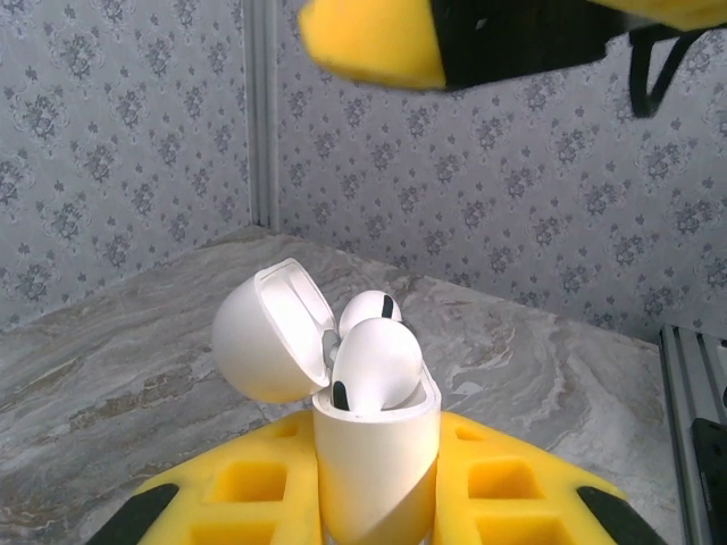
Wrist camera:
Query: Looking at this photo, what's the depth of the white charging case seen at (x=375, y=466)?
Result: Maybe 6.4 centimeters.
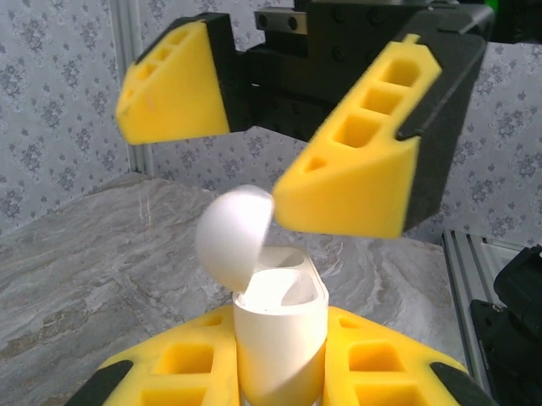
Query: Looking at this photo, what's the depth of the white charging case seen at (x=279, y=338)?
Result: Maybe 6.4 centimeters.
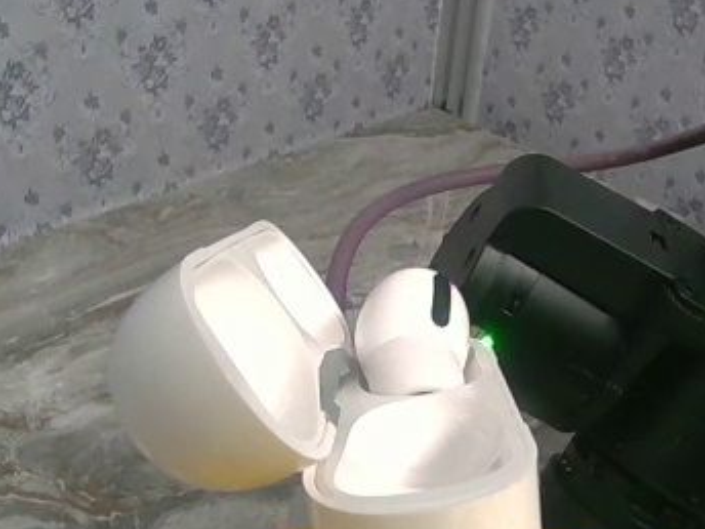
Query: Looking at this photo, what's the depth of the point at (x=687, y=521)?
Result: Maybe 24.0 centimeters.
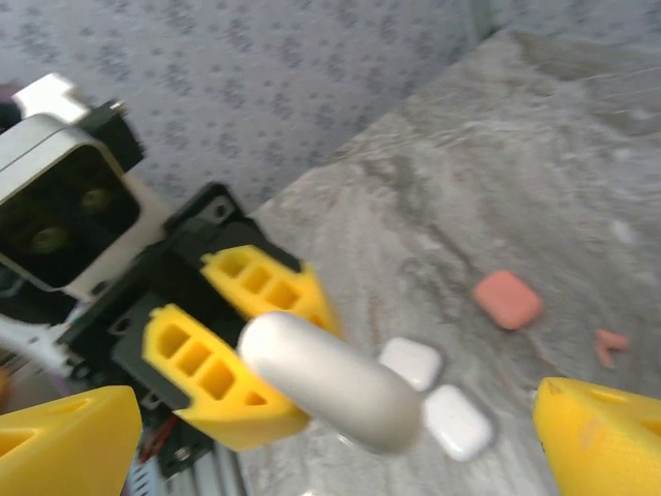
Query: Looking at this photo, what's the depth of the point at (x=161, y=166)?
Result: Maybe 66.7 centimeters.
